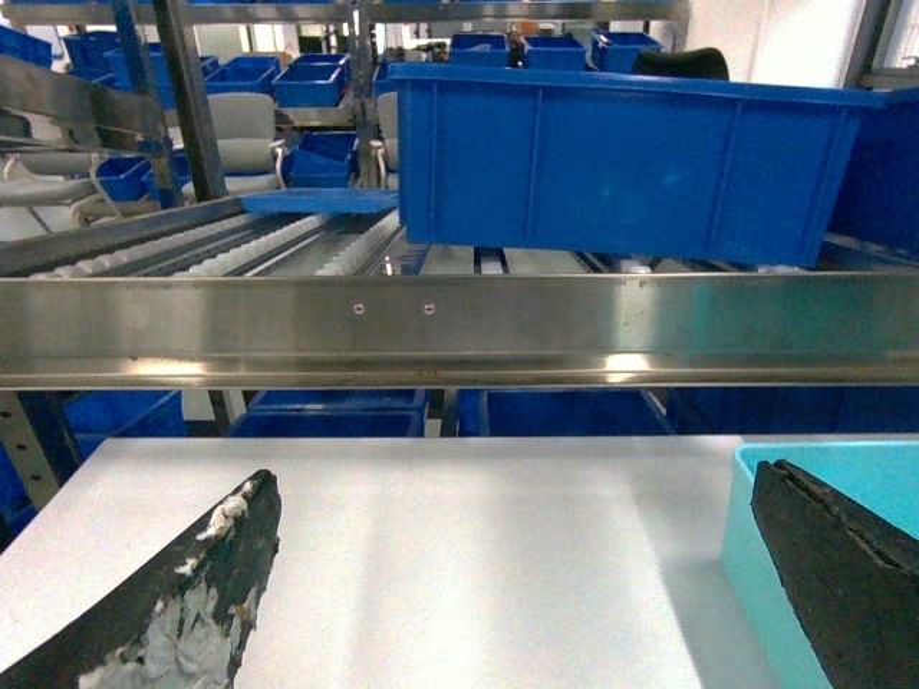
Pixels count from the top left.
The separation between the fingertips and the shiny stainless-steel shelf rail at <486, 330> measures 39.2 centimeters.
